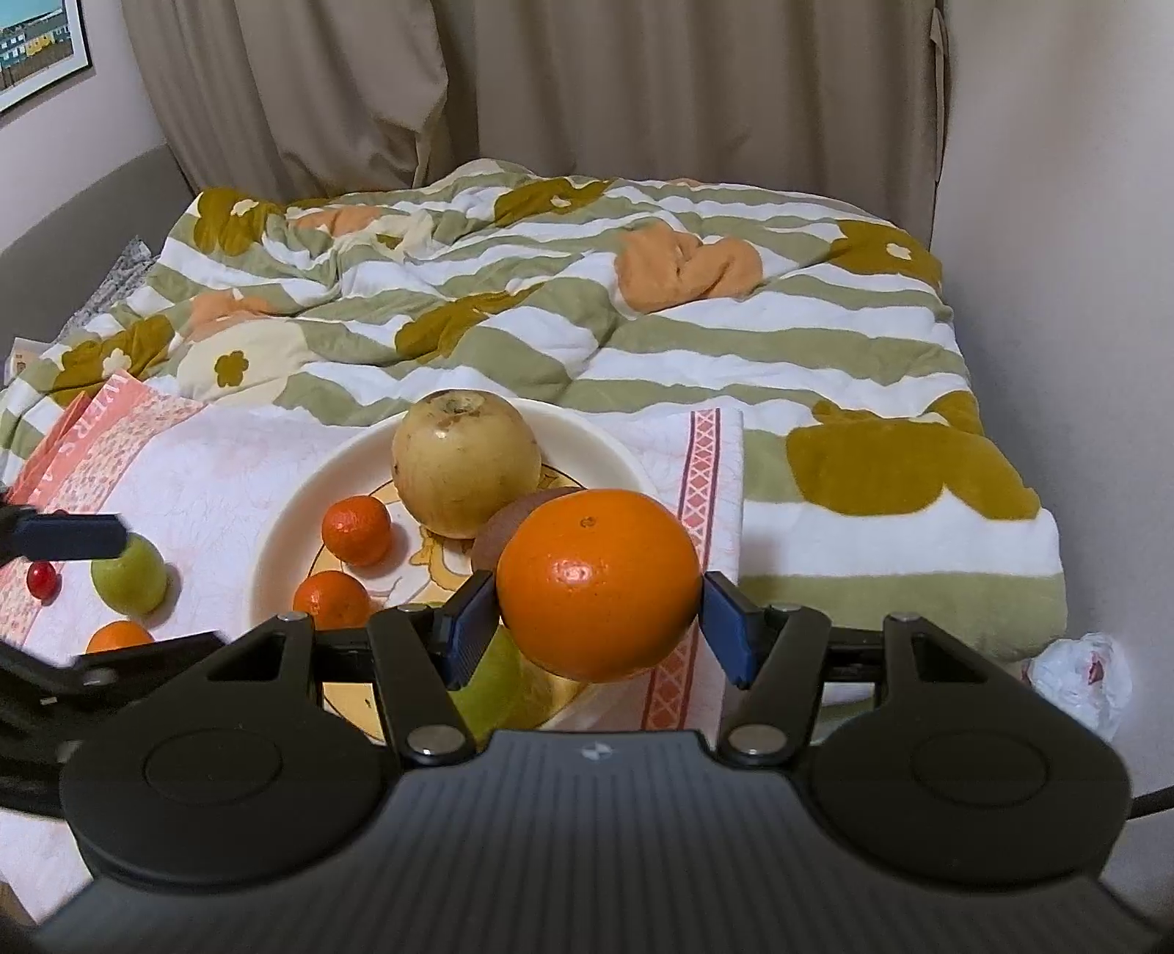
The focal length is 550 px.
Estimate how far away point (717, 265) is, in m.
0.742
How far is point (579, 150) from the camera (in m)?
1.197
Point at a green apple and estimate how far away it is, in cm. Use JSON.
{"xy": [132, 581], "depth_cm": 22.1}
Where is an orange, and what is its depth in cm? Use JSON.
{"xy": [601, 571], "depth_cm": 12.1}
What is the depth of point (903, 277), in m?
0.708
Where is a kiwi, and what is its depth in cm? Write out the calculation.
Pixel: (495, 525)
Endpoints: (471, 564), (551, 488)
Apparent span = √((551 − 471)² + (564 − 488)²) = 110 px
Actual span ≈ 4.6 cm
Depth = focal length × actual span / apparent span = 550 × 4.6 / 110 = 23.0 cm
